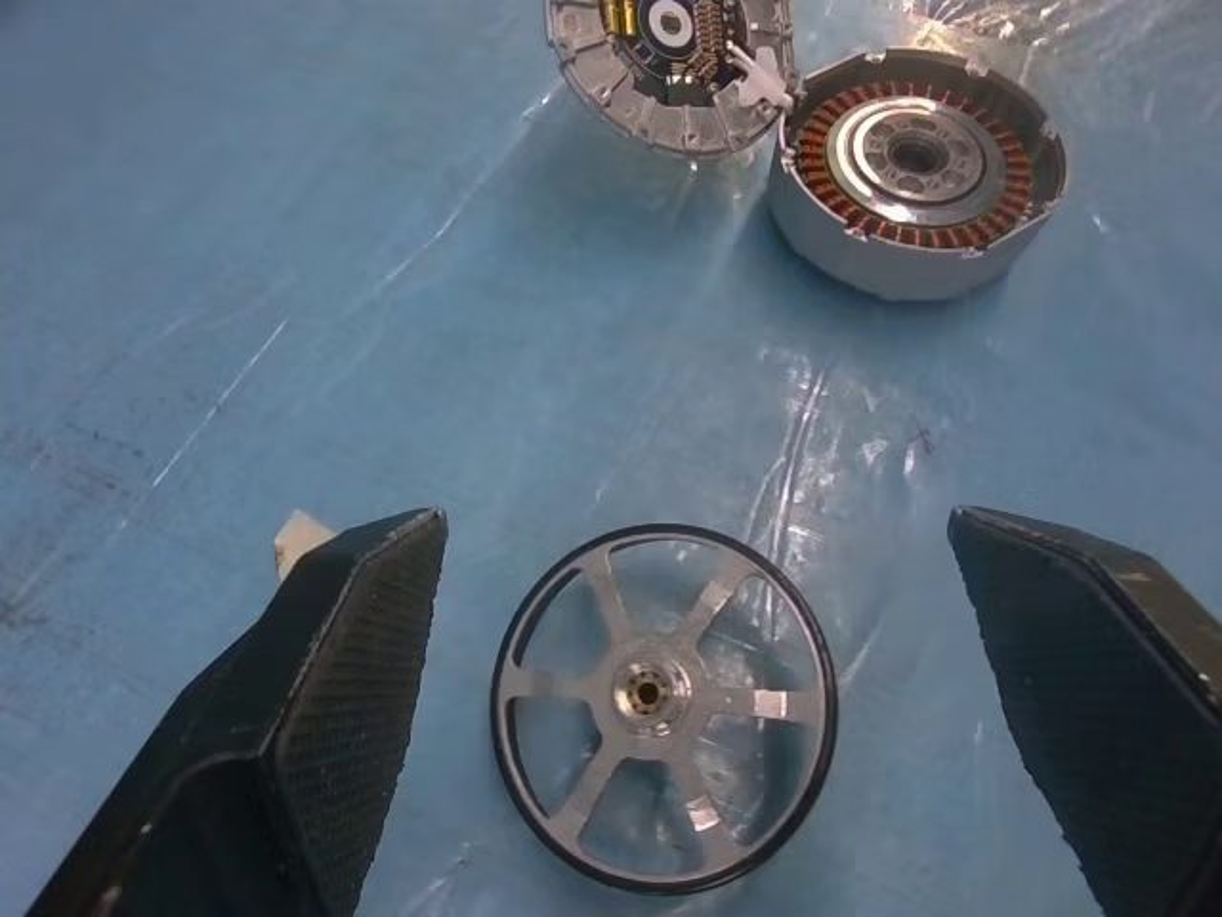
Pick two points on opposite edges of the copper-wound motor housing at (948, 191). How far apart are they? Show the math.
Real size ~ 8.7 cm
Opposite edges: (791, 113), (1033, 234)
Apparent size = sqrt((1033 - 791)**2 + (234 - 113)**2) = 271 px
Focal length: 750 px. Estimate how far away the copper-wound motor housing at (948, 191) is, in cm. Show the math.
Distance from the camera = focal length * real size / apparent size = 750 * 8.7 / 271 = 24.1 cm
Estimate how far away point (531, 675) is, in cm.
18.3
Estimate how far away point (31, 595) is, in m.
0.214
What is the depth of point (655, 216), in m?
0.269
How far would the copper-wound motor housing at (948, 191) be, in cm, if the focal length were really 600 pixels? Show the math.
Distance from the camera = focal length * real size / apparent size = 600 * 8.7 / 271 = 19.3 cm
